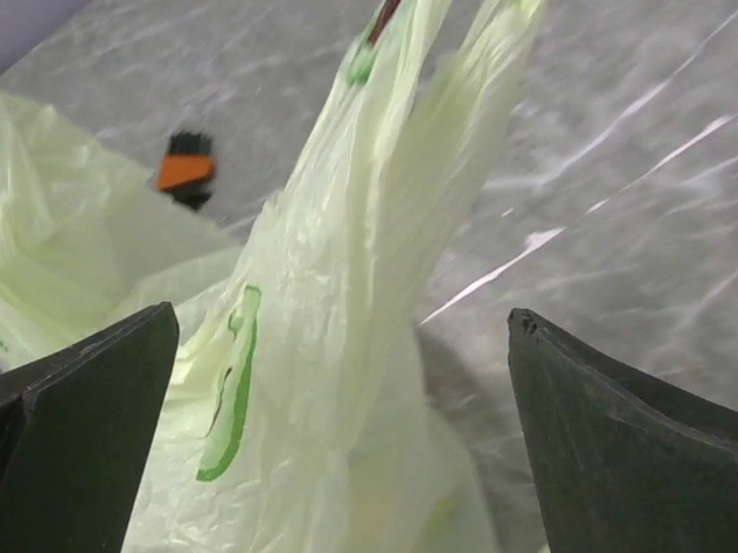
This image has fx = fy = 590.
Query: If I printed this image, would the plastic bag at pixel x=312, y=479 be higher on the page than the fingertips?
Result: No.
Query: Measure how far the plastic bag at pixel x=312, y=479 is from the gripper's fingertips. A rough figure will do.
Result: Approximately 5 centimetres.
